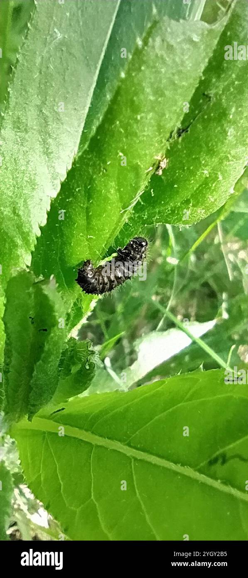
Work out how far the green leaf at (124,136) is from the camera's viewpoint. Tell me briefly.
Roughly 3.4 inches.
